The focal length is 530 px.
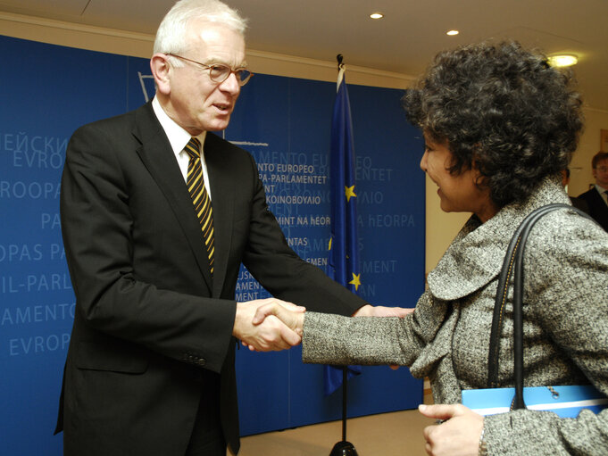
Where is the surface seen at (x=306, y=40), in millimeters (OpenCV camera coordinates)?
(19, -1305, 3663)

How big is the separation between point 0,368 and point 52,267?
63cm

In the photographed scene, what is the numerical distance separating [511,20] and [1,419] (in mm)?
3964

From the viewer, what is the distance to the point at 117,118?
1526 millimetres

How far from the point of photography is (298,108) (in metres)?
3.98

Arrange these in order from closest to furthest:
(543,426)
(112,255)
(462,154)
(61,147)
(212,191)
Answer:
(543,426) < (462,154) < (112,255) < (212,191) < (61,147)

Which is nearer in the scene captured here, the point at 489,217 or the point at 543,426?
the point at 543,426

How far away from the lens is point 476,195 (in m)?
1.12

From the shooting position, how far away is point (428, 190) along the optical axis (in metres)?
4.79

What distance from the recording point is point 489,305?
39.1 inches

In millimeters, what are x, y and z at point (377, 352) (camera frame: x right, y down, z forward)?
(191, 326, 1374)

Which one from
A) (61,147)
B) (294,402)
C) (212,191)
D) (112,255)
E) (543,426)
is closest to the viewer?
(543,426)

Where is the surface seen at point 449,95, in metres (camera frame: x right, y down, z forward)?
(0.29, -0.27, 1.06)

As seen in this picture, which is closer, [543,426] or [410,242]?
[543,426]

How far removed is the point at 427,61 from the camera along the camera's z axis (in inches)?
166

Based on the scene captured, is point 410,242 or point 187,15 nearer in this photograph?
point 187,15

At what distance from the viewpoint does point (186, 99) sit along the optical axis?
154 cm

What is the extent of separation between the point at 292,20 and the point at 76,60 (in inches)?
53.4

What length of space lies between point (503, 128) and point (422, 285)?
143 inches

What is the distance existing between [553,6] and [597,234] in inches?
113

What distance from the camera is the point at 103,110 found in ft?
10.9

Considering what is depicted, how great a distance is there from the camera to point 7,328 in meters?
3.03

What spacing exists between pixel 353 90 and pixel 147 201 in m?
3.07
